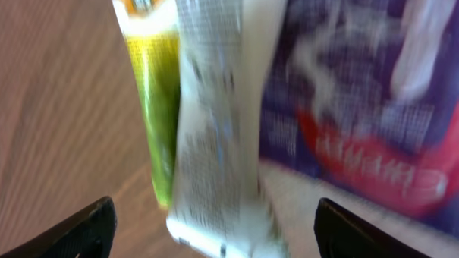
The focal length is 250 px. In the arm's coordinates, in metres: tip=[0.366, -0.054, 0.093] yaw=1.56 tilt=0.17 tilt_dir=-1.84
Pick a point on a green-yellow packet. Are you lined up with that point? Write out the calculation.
Green-yellow packet: pixel (156, 122)
Spot straight below the gripper: (237, 117)
Gap right in the image ≈ -0.038 m
Gap up in the image ≈ 0.018 m (measured in the arm's xy plane; from this camera angle, the point appears below the landing spot)
Image right, in the arm's axes = (cos(yaw), sin(yaw)) = (cos(1.56), sin(1.56)) = (0.011, 1.000)
Image up, in the arm's axes = (-sin(yaw), cos(yaw)) = (-1.000, 0.011)
Move = gap right × image right + gap up × image up = -0.038 × (0.011, 1.000) + 0.018 × (-1.000, 0.011) = (-0.018, -0.038) m
Goal = tip + move = (0.366, -0.054) + (-0.018, -0.038) = (0.348, -0.092) m
Distance to move = √((-0.018)² + (-0.038)²) = 0.042 m
Lined up (within 0.02 m)? 0.042 ≥ 0.02, so no
